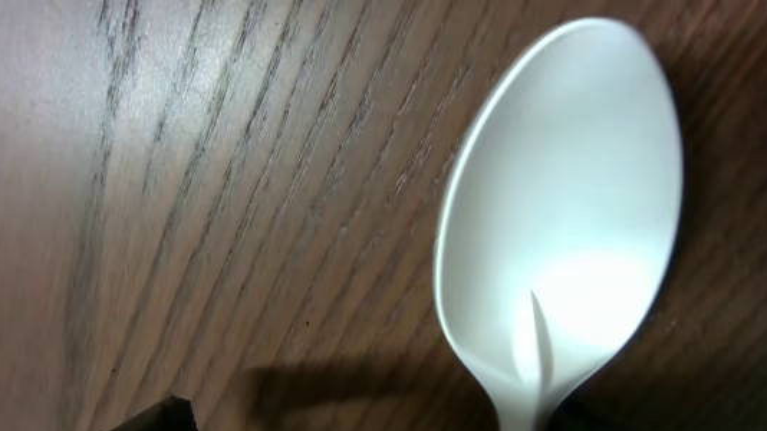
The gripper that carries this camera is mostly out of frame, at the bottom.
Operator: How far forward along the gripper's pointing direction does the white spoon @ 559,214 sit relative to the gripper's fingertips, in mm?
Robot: 6
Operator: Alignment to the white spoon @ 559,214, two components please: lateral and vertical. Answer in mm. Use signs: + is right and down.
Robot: 35, -43
